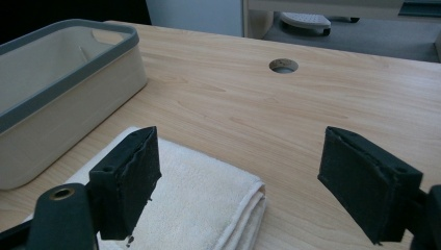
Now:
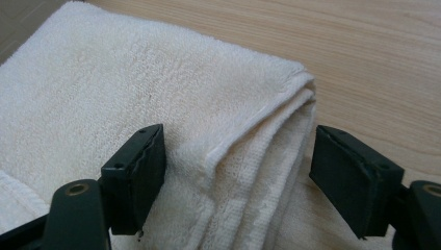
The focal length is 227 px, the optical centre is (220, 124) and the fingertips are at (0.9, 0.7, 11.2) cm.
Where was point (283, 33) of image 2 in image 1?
[252, 148]
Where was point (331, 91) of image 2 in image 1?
[277, 187]
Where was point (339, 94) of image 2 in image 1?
[282, 190]
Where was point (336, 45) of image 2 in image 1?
[282, 158]
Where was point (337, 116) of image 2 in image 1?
[280, 203]
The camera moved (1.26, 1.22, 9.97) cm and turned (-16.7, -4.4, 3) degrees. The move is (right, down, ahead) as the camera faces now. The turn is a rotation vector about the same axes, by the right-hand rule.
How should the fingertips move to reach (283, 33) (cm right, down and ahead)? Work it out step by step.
Same point in image 1: (252, 148)
Lens distortion: small
With the camera's turn undone = (252, 148) rotated by (16.7, 4.4, -3) degrees = (270, 79)
Parallax in y = 79 - 33 = 46 px
Pixels from centre = 79 - 124 = -45 px
Depth = (focal length * move down - pixels from centre * move ahead) / parallax = (227 * 1.22 - (-45) * 9.97) / 46 = (276.94 - (-448.65)) / 46 = 725.59 / 46 = 15.8 cm
Right of the camera = (x - centre x) * depth / focal length = (283 - 220) * 15.8 / 227 = 4.4 cm
Down from the camera = (y - centre y) * depth / focal length = (33 - 124) * 15.8 / 227 = -6.3 cm
Offset = (right, down, depth) - fingertips = (4.4, -6.3, 15.8) - (0.9, 0.7, 11.2) = (3.5, -7.0, 4.6) cm
Between the fingers? no
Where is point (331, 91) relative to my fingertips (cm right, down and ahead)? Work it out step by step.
Same point in image 1: (277, 187)
Lens distortion: small
With the camera's turn undone = (277, 187) rotated by (16.7, 4.4, -3) degrees = (295, 116)
Parallax in x = 295 - 331 = -36 px
Pixels from centre = 295 - 220 = 75 px
Depth = (focal length * move right - pixels from centre * move ahead) / parallax = (227 * 1.26 - 75 * 9.97) / (-36) = (286.02 - 747.75) / (-36) = -461.73 / (-36) = 12.8 cm
Right of the camera = (x - centre x) * depth / focal length = (331 - 220) * 12.8 / 227 = 6.3 cm
Down from the camera = (y - centre y) * depth / focal length = (91 - 124) * 12.8 / 227 = -1.9 cm
Offset = (right, down, depth) - fingertips = (6.3, -1.9, 12.8) - (0.9, 0.7, 11.2) = (5.4, -2.6, 1.6) cm
Between the fingers? no
